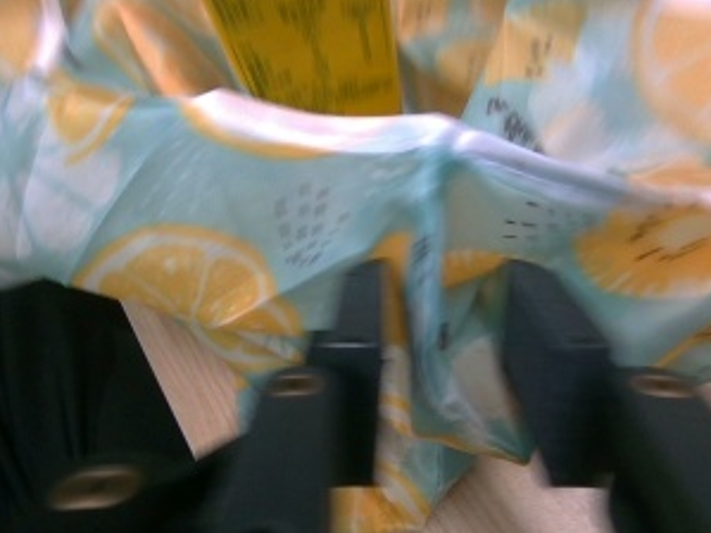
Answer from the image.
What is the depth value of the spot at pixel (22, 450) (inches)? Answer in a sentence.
Relative to the camera, the spot at pixel (22, 450) sits at a depth of 8.6 in.
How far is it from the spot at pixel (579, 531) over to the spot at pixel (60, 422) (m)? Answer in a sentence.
From the spot at pixel (579, 531) to the spot at pixel (60, 422) it is 0.205 m.
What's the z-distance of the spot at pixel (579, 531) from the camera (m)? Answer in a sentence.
The depth of the spot at pixel (579, 531) is 0.115 m.
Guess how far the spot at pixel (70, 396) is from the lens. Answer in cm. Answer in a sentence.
In this image, the depth of the spot at pixel (70, 396) is roughly 23.1 cm.
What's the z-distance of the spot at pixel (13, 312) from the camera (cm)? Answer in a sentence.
From the viewpoint of this photo, the spot at pixel (13, 312) is 25.6 cm away.
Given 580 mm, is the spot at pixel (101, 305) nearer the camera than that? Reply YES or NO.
YES
